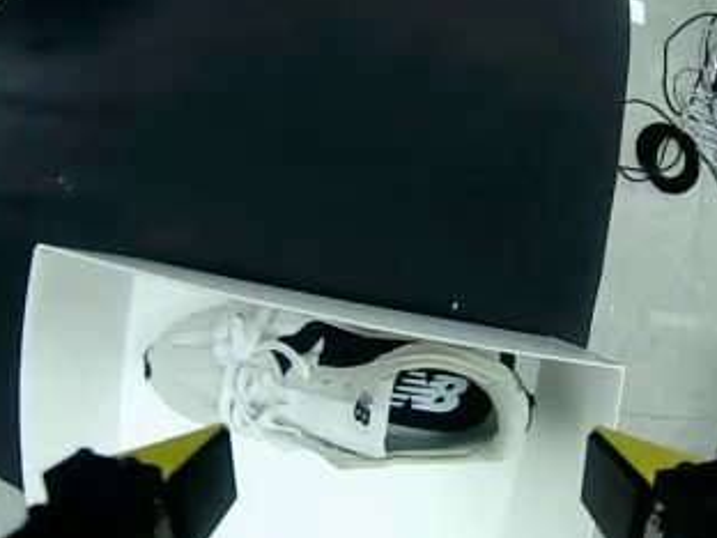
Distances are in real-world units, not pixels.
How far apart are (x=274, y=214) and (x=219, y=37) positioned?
18.4cm

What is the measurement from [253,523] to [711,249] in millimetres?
1322

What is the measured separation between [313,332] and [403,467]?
148mm

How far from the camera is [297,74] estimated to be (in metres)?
0.402

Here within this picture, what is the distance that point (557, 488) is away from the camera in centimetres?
29.6

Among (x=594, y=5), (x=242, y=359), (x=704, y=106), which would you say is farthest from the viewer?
(x=704, y=106)

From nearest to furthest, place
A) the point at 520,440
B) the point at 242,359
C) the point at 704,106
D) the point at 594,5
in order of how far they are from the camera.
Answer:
1. the point at 520,440
2. the point at 242,359
3. the point at 594,5
4. the point at 704,106

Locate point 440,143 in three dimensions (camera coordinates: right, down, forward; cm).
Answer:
(6.7, -10.5, 39.1)

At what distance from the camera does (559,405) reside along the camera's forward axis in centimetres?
32.4

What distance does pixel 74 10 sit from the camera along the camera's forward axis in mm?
426

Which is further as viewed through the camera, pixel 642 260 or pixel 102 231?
pixel 642 260

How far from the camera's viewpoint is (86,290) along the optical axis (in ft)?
1.098

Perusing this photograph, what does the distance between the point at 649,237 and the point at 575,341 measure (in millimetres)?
948

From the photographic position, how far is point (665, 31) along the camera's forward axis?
3.619 feet

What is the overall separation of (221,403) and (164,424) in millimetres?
127

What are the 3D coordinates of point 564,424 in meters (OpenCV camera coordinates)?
(0.144, 0.111, 0.310)

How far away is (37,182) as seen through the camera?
423 mm

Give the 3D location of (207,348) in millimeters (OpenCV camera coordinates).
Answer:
(-109, 56, 334)

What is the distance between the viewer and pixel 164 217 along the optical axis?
410 mm

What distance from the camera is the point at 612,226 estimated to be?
1.124 m

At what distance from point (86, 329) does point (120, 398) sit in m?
0.096

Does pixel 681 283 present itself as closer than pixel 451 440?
No

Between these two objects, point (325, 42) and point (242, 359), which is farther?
point (325, 42)
